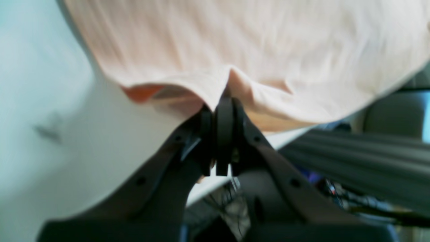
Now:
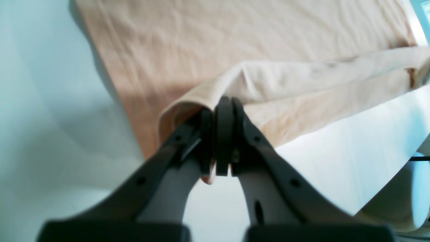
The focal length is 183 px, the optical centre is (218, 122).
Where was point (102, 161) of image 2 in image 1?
out of view
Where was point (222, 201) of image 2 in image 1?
[176, 64]
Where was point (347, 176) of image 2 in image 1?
[344, 61]
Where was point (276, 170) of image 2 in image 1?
on the gripper
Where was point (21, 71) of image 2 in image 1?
out of view
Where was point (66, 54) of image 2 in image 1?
out of view
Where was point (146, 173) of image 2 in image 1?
on the gripper
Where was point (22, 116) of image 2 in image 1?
out of view
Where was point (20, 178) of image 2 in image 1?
out of view
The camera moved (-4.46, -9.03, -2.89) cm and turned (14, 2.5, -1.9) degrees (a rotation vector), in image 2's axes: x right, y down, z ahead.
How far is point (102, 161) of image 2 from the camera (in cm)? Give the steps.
In image 1: out of view, so can't triangulate
Depth by eye ≈ 14.9 cm
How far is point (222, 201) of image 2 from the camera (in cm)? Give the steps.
In image 1: (176, 64)
Lens distortion: small
Without the rotation = (176, 64) rotated by (-14, -2.5, 1.9) degrees = (171, 109)
Disparity in y = 109 - 201 = -92 px
Pixels from centre = 109 - 122 = -13 px
Depth = (focal length * move down - pixels from centre * move ahead) / disparity = (183 * (-9.03) - (-13) * (-2.89)) / (-92) = (-1652.49 - 37.57) / (-92) = -1690.06 / (-92) = 18.4 cm
